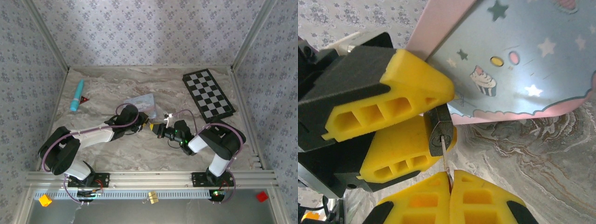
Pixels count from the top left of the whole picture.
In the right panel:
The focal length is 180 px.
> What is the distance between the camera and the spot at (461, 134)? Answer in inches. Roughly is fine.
Approx. 9 inches.
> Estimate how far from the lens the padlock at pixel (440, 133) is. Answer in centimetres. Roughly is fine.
Approx. 10 centimetres.
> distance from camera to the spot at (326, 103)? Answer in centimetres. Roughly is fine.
Approx. 7 centimetres.
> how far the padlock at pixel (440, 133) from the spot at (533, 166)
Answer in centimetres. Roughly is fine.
Approx. 9 centimetres.
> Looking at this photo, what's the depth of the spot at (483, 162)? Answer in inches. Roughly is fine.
Approx. 7 inches.
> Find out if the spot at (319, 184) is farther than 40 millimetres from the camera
Yes.
